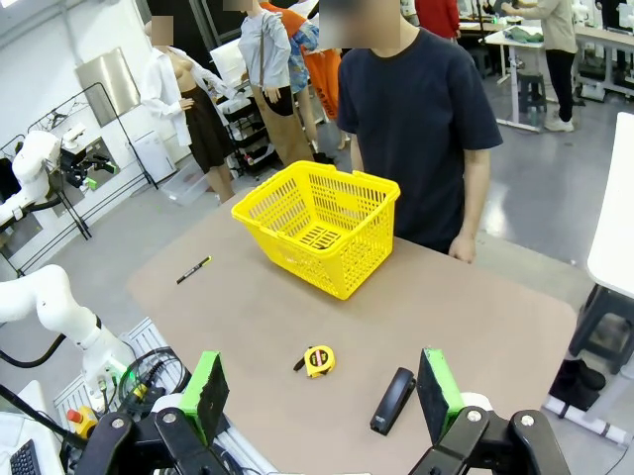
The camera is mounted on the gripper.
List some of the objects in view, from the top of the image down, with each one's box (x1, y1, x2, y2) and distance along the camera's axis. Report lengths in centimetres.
1. mannequin: [239, 0, 313, 165], 193.6 cm
2. mannequin: [142, 22, 236, 203], 203.8 cm
3. white table: [485, 26, 543, 133], 244.0 cm
4. black stool: [469, 48, 492, 79], 393.9 cm
5. black stool: [517, 70, 547, 114], 299.3 cm
6. metal clothes rack: [0, 82, 158, 277], 312.0 cm
7. white table: [587, 113, 634, 299], 66.5 cm
8. clear plastic box: [161, 160, 209, 207], 364.2 cm
9. yellow plastic basket: [232, 161, 400, 300], 100.4 cm
10. black stool: [569, 285, 634, 374], 109.6 cm
11. yellow tape measure: [293, 345, 336, 378], 68.2 cm
12. black stapler: [370, 367, 416, 435], 56.4 cm
13. white table: [0, 381, 64, 475], 74.3 cm

